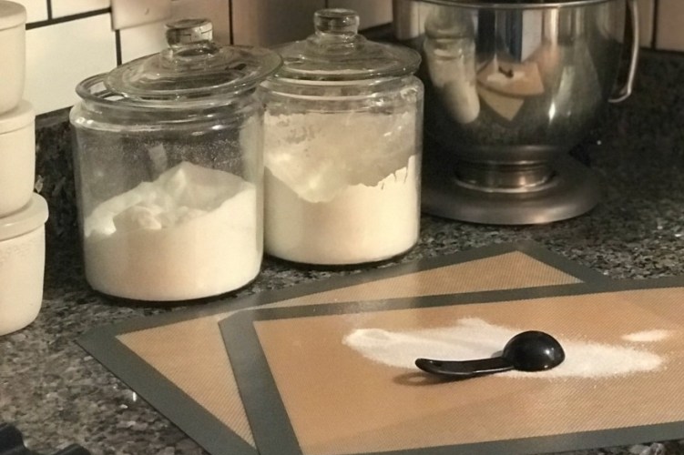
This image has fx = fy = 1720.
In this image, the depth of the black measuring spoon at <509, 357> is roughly 4.1 feet.
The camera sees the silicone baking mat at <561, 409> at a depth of 3.9 feet.
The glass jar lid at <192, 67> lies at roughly 4.4 feet from the camera.
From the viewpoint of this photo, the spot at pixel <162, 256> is 4.3 feet away.
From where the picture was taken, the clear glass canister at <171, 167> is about 4.4 feet away.
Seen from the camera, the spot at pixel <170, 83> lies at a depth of 4.3 feet.
